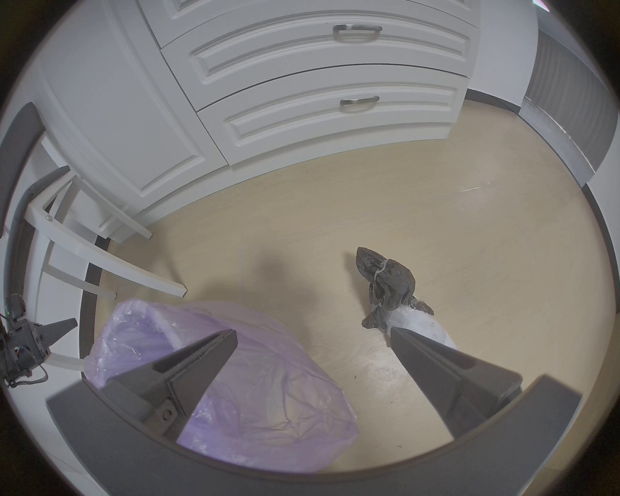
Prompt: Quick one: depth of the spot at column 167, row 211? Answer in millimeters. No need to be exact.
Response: 523 mm from the camera.

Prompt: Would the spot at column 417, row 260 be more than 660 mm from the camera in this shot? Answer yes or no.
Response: no

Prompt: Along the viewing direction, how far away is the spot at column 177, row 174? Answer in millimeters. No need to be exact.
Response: The spot at column 177, row 174 sits about 405 mm away.

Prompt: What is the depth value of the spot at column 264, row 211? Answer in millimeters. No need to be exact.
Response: It's about 446 mm away.

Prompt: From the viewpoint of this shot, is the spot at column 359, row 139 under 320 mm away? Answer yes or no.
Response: no

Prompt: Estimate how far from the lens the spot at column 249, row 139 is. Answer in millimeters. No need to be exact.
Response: It's 389 mm away.

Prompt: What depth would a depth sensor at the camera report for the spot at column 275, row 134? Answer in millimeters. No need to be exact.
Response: Looks like 391 mm.

